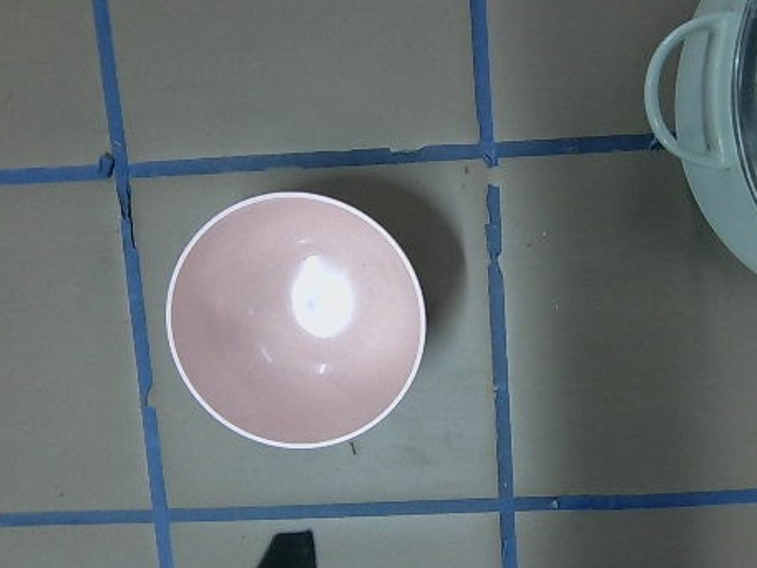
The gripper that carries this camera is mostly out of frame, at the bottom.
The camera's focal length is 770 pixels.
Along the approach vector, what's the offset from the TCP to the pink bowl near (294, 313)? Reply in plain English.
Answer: About 344 millimeters.
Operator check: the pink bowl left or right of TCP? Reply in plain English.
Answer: It's left for the pink bowl.
